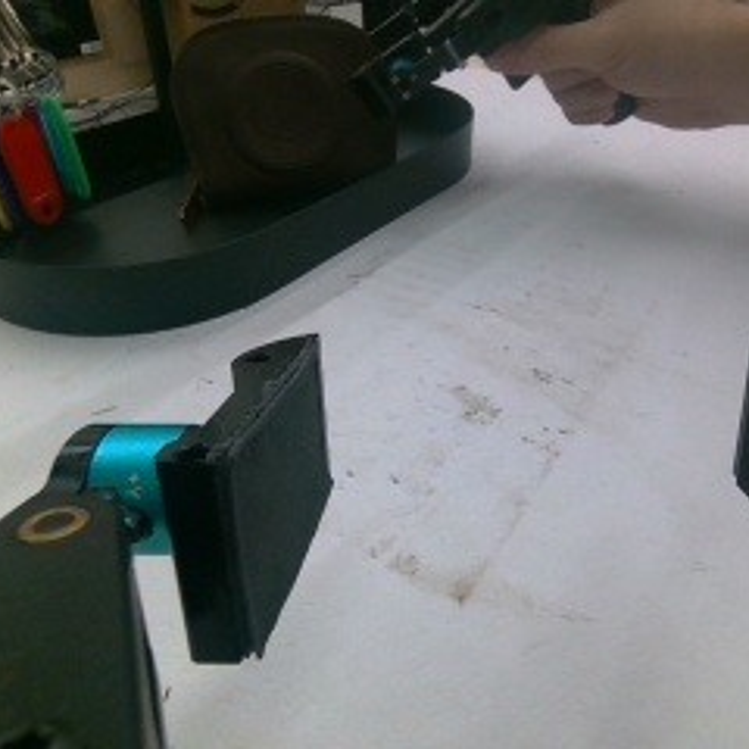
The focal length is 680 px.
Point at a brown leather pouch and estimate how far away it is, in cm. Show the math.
Location: (282, 135)
Edge pixels: (179, 120), (355, 95)
Size in pixels = √((355 - 179)² + (120 - 95)²) = 178 px
Actual size ≈ 8.5 cm
Depth = focal length · actual size / size in pixels = 680 · 8.5 / 178 = 32.5 cm
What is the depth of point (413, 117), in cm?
45.6
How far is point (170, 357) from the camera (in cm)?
25.1
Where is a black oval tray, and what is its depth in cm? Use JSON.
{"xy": [107, 273], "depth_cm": 24.3}
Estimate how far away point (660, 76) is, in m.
0.331
